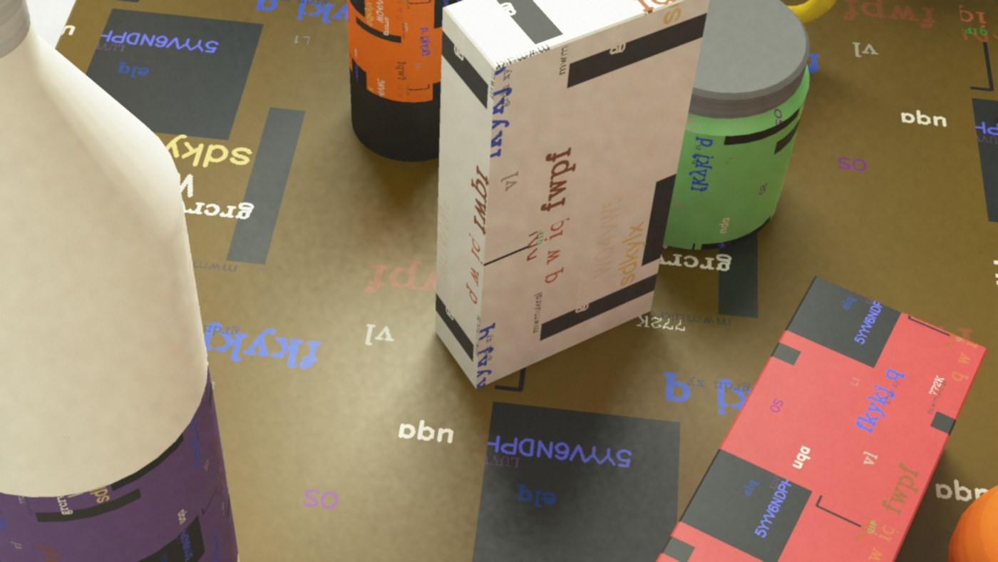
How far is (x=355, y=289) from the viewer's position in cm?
71.1

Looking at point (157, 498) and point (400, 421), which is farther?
point (400, 421)

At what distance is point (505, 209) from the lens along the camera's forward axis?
59.6cm

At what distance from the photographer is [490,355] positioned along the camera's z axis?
66.4 centimetres

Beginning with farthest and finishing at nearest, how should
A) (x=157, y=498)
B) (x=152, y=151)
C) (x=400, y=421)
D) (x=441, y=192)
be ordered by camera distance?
(x=400, y=421)
(x=441, y=192)
(x=157, y=498)
(x=152, y=151)

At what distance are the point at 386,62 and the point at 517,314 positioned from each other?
145mm

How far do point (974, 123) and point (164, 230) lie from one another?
0.51 metres

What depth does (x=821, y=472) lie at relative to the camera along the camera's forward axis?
22.68 inches

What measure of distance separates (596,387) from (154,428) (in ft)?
0.88

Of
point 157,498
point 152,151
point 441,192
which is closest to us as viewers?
point 152,151

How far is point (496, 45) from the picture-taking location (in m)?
0.54

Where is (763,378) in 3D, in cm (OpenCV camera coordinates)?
(10.2, 3.8, 60.3)

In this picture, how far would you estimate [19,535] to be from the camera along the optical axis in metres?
0.47

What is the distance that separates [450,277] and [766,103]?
0.15 metres

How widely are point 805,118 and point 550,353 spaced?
0.21 meters

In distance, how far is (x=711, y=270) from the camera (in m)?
0.73

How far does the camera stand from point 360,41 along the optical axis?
720 millimetres

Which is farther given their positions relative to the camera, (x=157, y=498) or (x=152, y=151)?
(x=157, y=498)

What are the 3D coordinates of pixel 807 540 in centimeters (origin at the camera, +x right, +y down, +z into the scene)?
(11.0, 9.3, 55.7)

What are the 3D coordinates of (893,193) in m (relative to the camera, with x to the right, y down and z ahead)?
(0.193, -0.043, 0.766)

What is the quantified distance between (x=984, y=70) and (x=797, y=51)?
196 millimetres

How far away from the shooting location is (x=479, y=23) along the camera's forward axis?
1.805ft

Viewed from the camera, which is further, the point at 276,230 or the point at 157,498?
the point at 276,230
